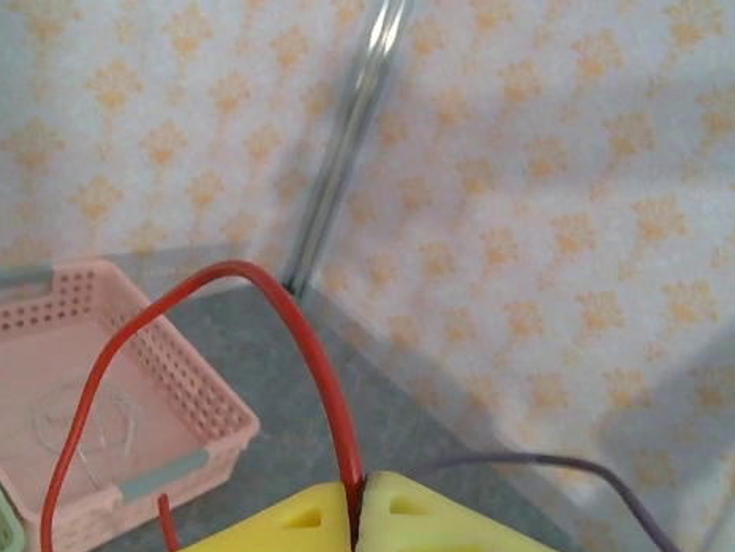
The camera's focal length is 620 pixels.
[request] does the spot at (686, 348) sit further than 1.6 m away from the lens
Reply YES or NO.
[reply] NO
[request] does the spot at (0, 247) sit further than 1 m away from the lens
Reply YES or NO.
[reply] NO
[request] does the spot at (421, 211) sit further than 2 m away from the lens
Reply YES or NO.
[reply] NO
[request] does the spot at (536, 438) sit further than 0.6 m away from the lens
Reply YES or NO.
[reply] YES
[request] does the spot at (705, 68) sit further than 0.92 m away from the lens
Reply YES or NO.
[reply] NO
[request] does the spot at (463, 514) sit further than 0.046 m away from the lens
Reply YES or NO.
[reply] YES
